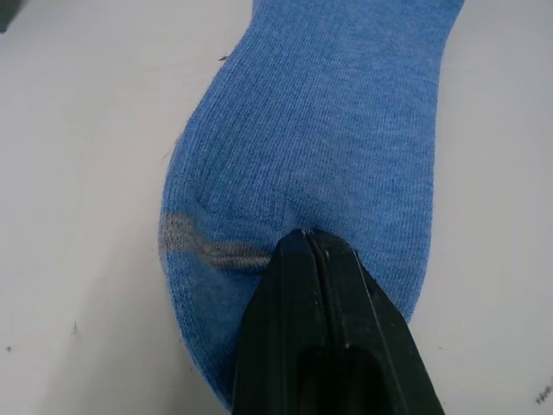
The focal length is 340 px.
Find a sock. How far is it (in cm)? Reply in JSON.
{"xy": [308, 134], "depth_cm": 10.7}
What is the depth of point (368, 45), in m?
0.126
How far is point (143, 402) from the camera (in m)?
0.086
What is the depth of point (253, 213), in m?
0.094
